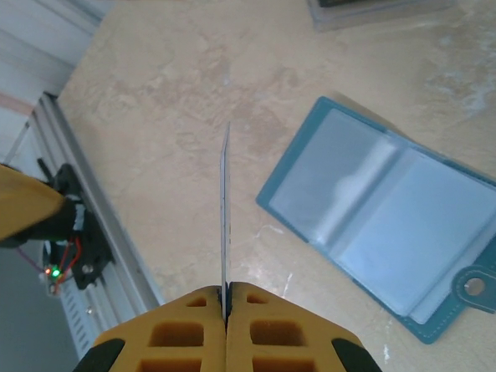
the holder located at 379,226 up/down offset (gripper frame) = down: 0.057 m
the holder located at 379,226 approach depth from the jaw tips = 0.121 m
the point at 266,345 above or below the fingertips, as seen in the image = below
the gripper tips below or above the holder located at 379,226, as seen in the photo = below
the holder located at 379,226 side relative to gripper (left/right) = right
